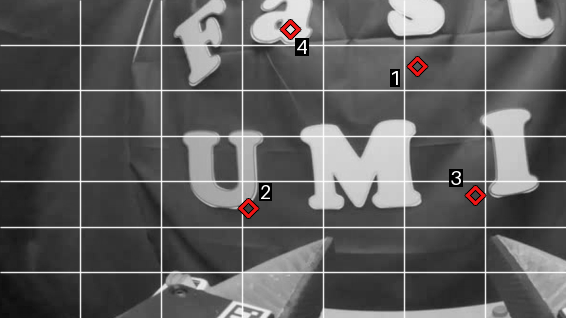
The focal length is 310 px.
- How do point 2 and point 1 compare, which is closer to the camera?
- Point 1.
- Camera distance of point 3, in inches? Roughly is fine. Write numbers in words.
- Thirty inches.
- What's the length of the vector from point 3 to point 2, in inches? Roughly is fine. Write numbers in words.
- Twenty-eight inches.
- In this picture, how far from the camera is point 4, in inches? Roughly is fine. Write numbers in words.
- Thirty-six inches.
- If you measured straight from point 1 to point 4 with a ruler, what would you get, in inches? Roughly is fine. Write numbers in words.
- Seventeen inches.
